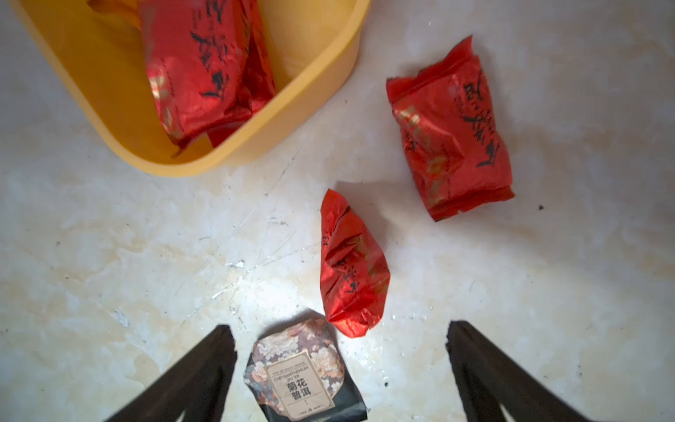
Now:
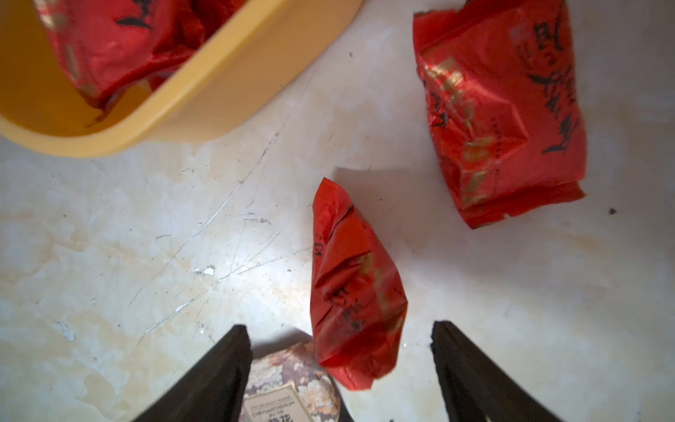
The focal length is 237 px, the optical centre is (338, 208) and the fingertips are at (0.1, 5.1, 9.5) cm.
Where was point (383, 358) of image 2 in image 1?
[373, 312]
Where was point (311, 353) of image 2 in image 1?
[320, 326]
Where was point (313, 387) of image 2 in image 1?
[323, 353]
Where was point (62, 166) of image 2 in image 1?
[128, 186]
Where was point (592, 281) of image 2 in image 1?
[532, 261]
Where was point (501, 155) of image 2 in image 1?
[449, 169]
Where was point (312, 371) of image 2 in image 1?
[321, 340]
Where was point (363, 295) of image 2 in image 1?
[357, 265]
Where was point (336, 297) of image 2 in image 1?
[339, 265]
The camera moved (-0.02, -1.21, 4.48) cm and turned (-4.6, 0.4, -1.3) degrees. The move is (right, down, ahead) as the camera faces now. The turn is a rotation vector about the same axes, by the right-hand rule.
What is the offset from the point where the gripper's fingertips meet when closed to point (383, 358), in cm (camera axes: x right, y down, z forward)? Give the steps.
Match in image 1: (373, 312)
Lens distortion: small
Without the rotation = (373, 312) rotated by (4.6, -0.4, 1.3) degrees = (368, 291)
Disparity in y = 291 - 358 = -67 px
Pixels from centre = 291 - 208 = 83 px
Depth = (focal length * move down - pixels from centre * move ahead) / disparity = (237 * (-1.21) - 83 * 4.48) / (-67) = (-286.77 - 371.84) / (-67) = -658.61 / (-67) = 9.8 cm
Right of the camera ~ 1.9 cm
Down from the camera ~ 5.8 cm
From the fingertips = (right, down, depth) - fingertips = (1.9, 5.8, 9.8) - (0.1, 5.1, 9.5) = (1.8, 0.7, 0.3) cm
Between the fingers? yes
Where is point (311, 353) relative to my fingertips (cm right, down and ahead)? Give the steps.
Match in image 1: (320, 326)
Lens distortion: small
Without the rotation = (320, 326) rotated by (4.6, -0.4, 1.3) degrees = (317, 303)
Disparity in y = 303 - 353 = -50 px
Pixels from centre = 303 - 208 = 95 px
Depth = (focal length * move down - pixels from centre * move ahead) / disparity = (237 * (-1.21) - 95 * 4.48) / (-50) = (-286.77 - 425.6) / (-50) = -712.37 / (-50) = 14.2 cm
Right of the camera ~ -1.6 cm
Down from the camera ~ 8.1 cm
From the fingertips = (right, down, depth) - fingertips = (-1.6, 8.1, 14.2) - (0.1, 5.1, 9.5) = (-1.7, 3.0, 4.7) cm
Between the fingers? no
